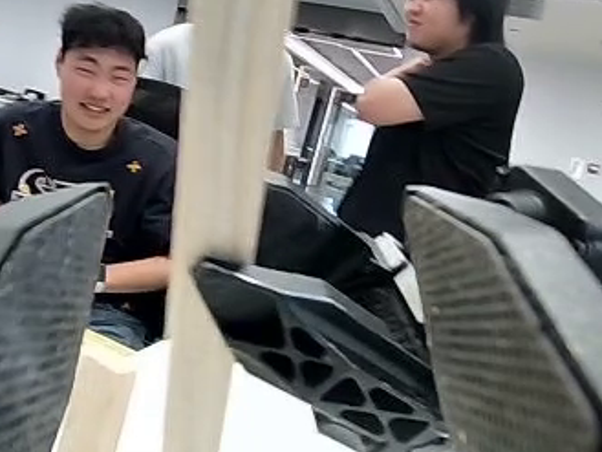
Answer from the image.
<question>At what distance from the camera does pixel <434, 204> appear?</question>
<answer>About 89 millimetres</answer>
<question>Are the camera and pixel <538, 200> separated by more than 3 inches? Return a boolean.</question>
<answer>True</answer>
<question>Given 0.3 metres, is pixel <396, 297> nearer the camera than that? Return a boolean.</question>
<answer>True</answer>
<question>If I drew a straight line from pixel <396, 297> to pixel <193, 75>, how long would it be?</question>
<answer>About 105 millimetres</answer>
